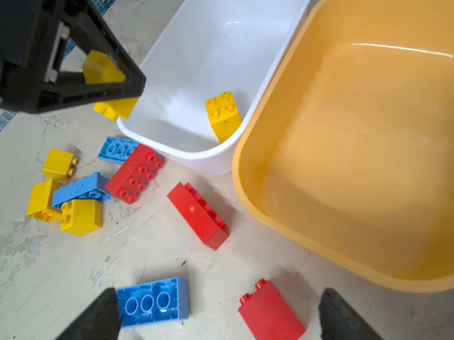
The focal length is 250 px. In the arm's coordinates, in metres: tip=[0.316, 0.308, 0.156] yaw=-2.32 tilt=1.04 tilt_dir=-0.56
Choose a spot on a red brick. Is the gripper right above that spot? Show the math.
Red brick: at (271, 319)
Going straight down, the gripper lands at: (268, 320)
Error right in the image ≈ 0.002 m
Error up in the image ≈ 0.001 m
Image right, in the arm's axes = (cos(yaw), sin(yaw)) = (cos(-2.32), sin(-2.32)) = (-0.681, -0.732)
Image up, in the arm's axes = (-sin(yaw), cos(yaw)) = (0.732, -0.681)
Move = error right × image right + error up × image up = 0.002 × (-0.681, -0.732) + 0.001 × (0.732, -0.681) = (-0.001, -0.002) m
Goal = tip + move = (0.316, 0.308) + (-0.001, -0.002) = (0.315, 0.306) m
Length of the move = √((-0.001)² + (-0.002)²) = 0.002 m
Lined up (within 0.02 m)? 0.002 < 0.02, so yes
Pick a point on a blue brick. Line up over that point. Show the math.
Blue brick: at (152, 301)
Going straight down, the gripper lands at: (268, 320)
Error right in the image ≈ -0.107 m
Error up in the image ≈ 0.015 m
Image right, in the arm's axes = (cos(yaw), sin(yaw)) = (cos(-2.32), sin(-2.32)) = (-0.681, -0.732)
Image up, in the arm's axes = (-sin(yaw), cos(yaw)) = (0.732, -0.681)
Move = error right × image right + error up × image up = -0.107 × (-0.681, -0.732) + 0.015 × (0.732, -0.681) = (0.084, 0.068) m
Goal = tip + move = (0.316, 0.308) + (0.084, 0.068) = (0.400, 0.376) m
Length of the move = √(0.084² + 0.068²) = 0.108 m
Already lined up (within 0.02 m)? 0.108 ≥ 0.02, so no
